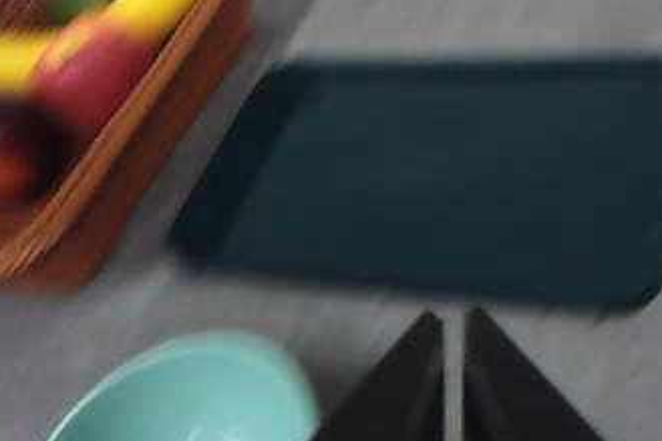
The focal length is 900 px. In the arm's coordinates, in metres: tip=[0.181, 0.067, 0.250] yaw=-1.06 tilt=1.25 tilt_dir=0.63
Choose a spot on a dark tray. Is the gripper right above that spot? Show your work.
Dark tray: at (453, 176)
Where the gripper would land: below the image
Offset right in the image ≈ -0.072 m
Offset up in the image ≈ 0.262 m
Image right, in the arm's axes = (cos(yaw), sin(yaw)) = (cos(-1.06), sin(-1.06)) = (0.489, -0.872)
Image up, in the arm's axes = (-sin(yaw), cos(yaw)) = (0.872, 0.489)
Move = offset right · image right + offset up · image up = -0.072 · (0.489, -0.872) + 0.262 · (0.872, 0.489) = (0.193, 0.191) m
New position = tip + move = (0.181, 0.067) + (0.193, 0.191) = (0.374, 0.258) m
Length of the move = √(0.193² + 0.191²) = 0.272 m
Lined up (within 0.02 m)? 0.272 ≥ 0.02, so no
